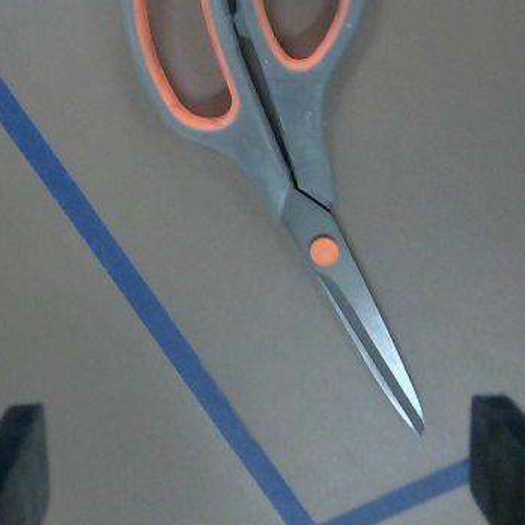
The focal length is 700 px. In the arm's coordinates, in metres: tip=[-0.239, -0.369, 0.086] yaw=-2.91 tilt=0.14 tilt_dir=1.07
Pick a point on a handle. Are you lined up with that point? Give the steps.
Handle: at (239, 133)
Going straight down, the gripper lands at: (260, 274)
Gap right in the image ≈ -0.006 m
Gap up in the image ≈ 0.053 m
Image right, in the arm's axes = (cos(yaw), sin(yaw)) = (cos(-2.91), sin(-2.91)) = (-0.973, -0.230)
Image up, in the arm's axes = (-sin(yaw), cos(yaw)) = (0.230, -0.973)
Move = gap right × image right + gap up × image up = -0.006 × (-0.973, -0.230) + 0.053 × (0.230, -0.973) = (0.018, -0.050) m
New position = tip + move = (-0.239, -0.369) + (0.018, -0.050) = (-0.221, -0.419) m
Length of the move = √(0.018² + (-0.050)²) = 0.053 m
Lined up (within 0.02 m)? 0.053 ≥ 0.02, so no
